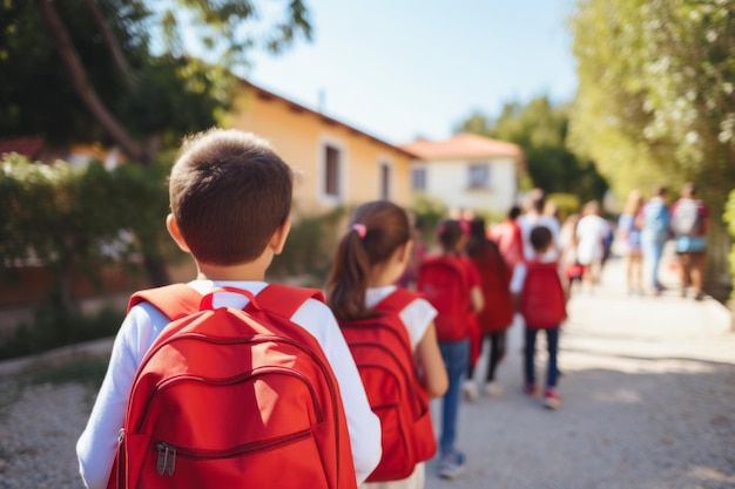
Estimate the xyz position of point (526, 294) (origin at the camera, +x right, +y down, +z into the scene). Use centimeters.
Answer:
(143, 45, 444)

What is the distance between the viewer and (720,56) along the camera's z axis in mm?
2570

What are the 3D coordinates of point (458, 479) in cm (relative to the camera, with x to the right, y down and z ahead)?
(59, 151, 317)

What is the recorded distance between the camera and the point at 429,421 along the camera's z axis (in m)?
2.18

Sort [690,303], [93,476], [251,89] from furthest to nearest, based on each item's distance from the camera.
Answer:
[251,89] → [690,303] → [93,476]

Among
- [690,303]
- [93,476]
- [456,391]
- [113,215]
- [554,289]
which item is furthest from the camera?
[690,303]

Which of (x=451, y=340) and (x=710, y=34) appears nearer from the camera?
(x=710, y=34)

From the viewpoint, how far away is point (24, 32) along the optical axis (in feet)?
18.5

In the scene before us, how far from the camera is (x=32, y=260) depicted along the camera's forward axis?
17.0 ft

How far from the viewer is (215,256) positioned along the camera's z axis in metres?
1.35

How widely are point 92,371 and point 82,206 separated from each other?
5.80 feet

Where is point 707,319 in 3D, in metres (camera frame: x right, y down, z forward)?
(3.46, 0.77, 5.02)

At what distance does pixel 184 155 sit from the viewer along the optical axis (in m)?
1.40

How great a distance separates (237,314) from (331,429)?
0.36 meters

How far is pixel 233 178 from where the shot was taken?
1.30 metres

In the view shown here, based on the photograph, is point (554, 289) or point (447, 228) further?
point (554, 289)

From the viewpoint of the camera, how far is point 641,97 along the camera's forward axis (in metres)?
4.00

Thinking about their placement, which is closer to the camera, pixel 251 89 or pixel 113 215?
pixel 113 215

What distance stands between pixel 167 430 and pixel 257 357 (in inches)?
9.8

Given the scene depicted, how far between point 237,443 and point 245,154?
0.74m

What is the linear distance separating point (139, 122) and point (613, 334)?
6947mm

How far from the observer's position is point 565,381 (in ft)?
16.3

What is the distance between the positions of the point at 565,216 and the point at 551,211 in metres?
23.8
